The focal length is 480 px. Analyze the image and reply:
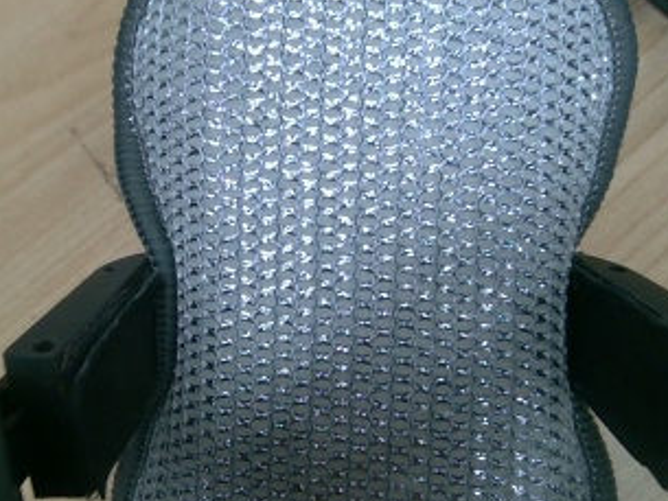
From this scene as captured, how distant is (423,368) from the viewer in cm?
8.1

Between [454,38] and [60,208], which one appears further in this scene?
[60,208]

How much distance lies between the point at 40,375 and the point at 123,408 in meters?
0.017

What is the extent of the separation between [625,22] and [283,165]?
62mm

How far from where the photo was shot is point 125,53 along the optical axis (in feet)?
0.256

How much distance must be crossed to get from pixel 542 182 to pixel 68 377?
0.077 metres

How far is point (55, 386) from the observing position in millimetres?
58

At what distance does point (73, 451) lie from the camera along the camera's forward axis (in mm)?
62

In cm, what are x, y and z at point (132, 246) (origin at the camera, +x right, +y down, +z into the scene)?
(-6.1, -0.1, 14.0)

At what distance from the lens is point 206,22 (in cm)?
7.7

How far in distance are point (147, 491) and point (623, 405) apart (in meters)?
0.080

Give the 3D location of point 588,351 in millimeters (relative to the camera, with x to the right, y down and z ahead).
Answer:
(43, 17, 83)

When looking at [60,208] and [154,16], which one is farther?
[60,208]

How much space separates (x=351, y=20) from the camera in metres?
0.078

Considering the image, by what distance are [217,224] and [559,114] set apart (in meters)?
0.059

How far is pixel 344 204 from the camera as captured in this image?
0.255ft

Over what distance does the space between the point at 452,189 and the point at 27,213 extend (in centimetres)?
13.2

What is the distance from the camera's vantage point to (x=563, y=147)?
81 millimetres

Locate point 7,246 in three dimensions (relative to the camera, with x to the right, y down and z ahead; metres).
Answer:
(-0.102, -0.001, 0.142)

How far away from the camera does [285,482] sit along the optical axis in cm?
8.0
